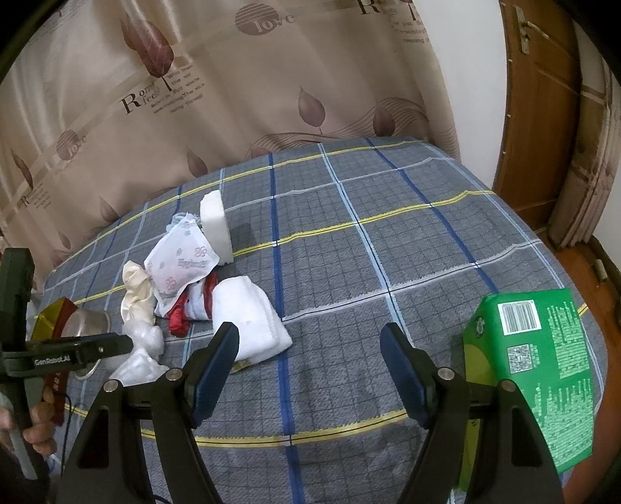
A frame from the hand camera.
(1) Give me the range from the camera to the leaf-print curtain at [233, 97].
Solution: 0.358 meters
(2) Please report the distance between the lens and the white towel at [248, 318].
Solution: 0.187 meters
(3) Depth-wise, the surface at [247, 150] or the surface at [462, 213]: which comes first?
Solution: the surface at [462, 213]
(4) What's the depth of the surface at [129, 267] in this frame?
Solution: 0.231 meters
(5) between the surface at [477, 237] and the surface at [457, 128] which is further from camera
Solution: the surface at [457, 128]
